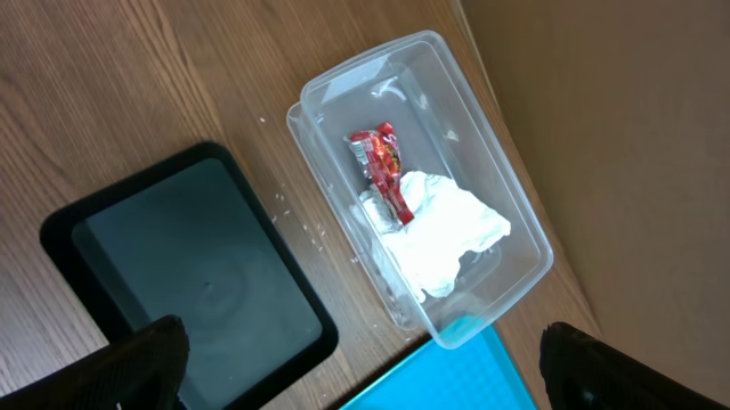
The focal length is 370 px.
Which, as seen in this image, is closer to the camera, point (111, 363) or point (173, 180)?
point (111, 363)

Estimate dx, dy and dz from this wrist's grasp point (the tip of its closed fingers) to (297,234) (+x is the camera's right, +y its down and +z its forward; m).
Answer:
(-0.084, 0.001, 0.355)

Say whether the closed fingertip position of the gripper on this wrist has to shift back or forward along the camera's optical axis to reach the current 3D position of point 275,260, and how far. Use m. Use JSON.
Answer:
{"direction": "forward", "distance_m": 0.340}

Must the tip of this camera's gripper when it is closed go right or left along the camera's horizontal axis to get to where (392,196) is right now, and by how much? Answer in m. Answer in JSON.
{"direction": "right", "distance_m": 0.032}

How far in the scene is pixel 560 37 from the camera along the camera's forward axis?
0.45 metres

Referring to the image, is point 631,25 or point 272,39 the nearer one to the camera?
point 631,25

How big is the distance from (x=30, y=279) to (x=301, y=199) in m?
0.28

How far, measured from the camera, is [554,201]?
0.57 metres

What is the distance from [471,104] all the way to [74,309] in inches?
18.72

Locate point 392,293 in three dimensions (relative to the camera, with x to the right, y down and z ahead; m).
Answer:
(0.033, 0.113, 0.478)

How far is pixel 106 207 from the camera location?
0.38 metres

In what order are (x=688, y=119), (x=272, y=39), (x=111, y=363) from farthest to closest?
(x=272, y=39)
(x=688, y=119)
(x=111, y=363)

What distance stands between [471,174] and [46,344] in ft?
1.67

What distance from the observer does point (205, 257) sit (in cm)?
41.1

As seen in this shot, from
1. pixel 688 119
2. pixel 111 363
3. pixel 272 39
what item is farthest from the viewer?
pixel 272 39

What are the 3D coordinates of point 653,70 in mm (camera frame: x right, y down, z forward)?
(294, -140, 378)

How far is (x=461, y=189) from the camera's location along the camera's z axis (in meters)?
0.48

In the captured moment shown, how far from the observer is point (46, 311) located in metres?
0.36

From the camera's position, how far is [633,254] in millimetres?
486

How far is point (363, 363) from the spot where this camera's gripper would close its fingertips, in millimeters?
403

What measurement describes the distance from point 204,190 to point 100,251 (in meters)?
0.12

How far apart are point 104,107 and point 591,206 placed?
615 millimetres

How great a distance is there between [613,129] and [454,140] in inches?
7.33

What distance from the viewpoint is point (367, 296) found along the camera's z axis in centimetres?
47.3

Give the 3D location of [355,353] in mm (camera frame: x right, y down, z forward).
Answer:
(-15, 185, 461)

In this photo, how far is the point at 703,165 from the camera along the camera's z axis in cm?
37.2
